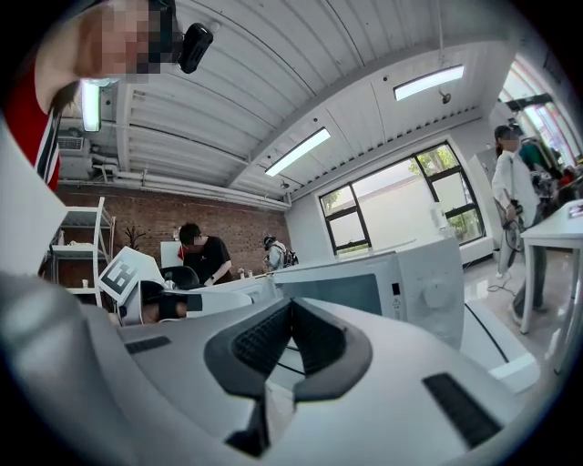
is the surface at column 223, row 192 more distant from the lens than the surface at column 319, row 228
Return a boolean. false
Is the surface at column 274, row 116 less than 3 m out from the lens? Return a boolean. true
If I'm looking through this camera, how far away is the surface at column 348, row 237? Maybe 2.95 m.
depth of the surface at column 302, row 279 0.29 m.
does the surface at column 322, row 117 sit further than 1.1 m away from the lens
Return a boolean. true
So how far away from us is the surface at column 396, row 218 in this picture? Roughly 2.33 m from the viewpoint.
